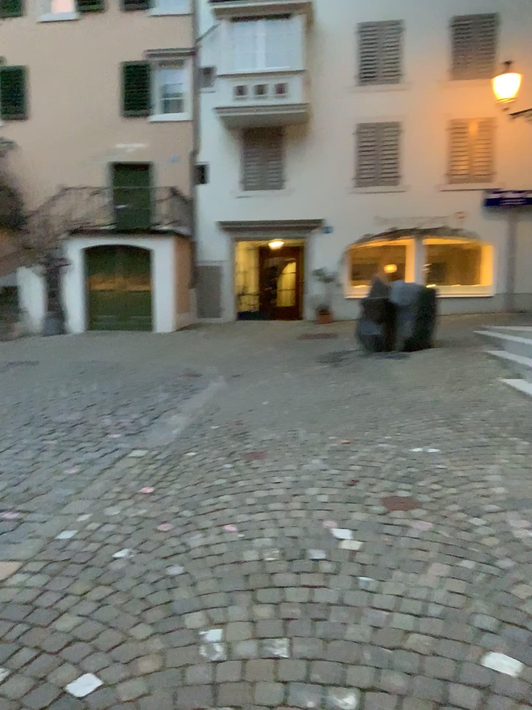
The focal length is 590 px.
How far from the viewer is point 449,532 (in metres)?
2.80

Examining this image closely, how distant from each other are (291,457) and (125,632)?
206 cm

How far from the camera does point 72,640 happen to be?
206cm

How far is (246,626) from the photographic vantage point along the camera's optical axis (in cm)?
211

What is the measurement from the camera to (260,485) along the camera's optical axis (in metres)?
3.52

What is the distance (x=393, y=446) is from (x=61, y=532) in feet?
7.56

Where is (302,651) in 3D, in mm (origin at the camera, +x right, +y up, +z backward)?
(125, -1024, -1980)

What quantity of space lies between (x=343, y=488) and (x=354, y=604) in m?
1.21

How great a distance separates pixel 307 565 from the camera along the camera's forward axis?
2.53 m

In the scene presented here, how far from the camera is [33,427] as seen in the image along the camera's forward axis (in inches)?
194

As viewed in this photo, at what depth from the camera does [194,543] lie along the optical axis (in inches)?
109

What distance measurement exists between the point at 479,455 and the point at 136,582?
8.06 ft

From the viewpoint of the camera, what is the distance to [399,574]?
2.44 meters

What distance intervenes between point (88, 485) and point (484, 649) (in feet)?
8.02

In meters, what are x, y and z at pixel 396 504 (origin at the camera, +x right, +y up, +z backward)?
(0.70, -0.84, -3.15)

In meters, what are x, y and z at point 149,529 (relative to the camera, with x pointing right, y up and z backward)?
(-0.57, -0.91, -2.93)

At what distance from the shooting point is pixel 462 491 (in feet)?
10.8
